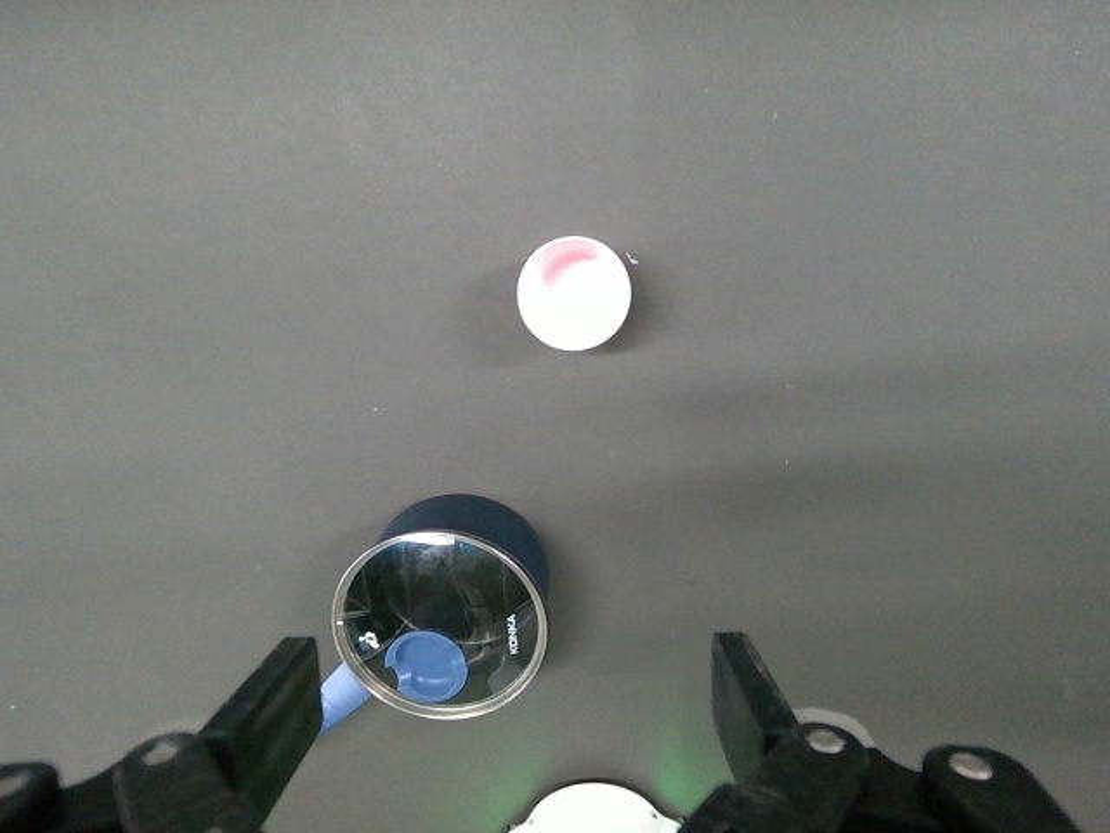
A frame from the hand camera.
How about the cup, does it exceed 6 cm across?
yes
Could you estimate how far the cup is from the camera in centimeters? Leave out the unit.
48.0
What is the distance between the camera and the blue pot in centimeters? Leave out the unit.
52.9
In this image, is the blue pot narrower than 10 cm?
no
